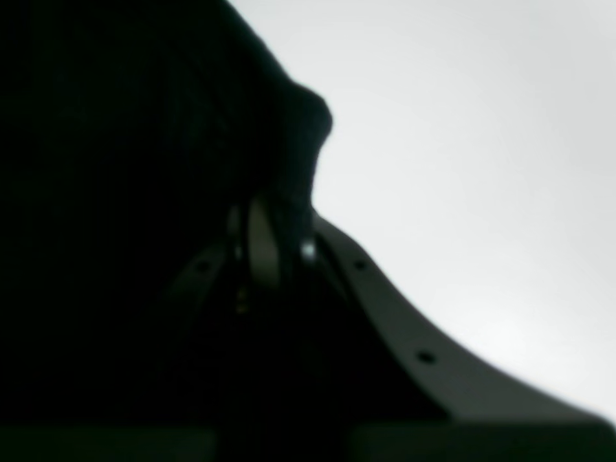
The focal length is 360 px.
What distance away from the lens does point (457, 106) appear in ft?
0.481

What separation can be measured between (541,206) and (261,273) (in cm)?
11.2

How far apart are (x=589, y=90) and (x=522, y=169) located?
3.9 centimetres

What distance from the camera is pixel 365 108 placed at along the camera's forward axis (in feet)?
0.492

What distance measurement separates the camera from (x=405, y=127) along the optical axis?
14.7cm

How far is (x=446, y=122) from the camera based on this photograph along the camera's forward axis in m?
0.146

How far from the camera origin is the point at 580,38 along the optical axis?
0.476ft

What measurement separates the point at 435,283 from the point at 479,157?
52 millimetres

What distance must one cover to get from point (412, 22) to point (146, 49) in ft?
0.362

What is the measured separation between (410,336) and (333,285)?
0.87 inches

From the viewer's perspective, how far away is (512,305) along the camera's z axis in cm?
13.5

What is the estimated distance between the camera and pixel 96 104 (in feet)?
0.455

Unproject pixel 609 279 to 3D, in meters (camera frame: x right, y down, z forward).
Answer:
(0.107, 0.017, 0.133)

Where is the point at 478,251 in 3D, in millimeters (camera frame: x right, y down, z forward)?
(64, 8, 139)

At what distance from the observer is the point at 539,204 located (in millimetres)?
139

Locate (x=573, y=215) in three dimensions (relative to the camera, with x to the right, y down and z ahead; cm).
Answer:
(9.7, -0.6, 13.7)

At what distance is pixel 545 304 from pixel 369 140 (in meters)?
0.089

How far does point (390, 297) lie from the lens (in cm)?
7.1
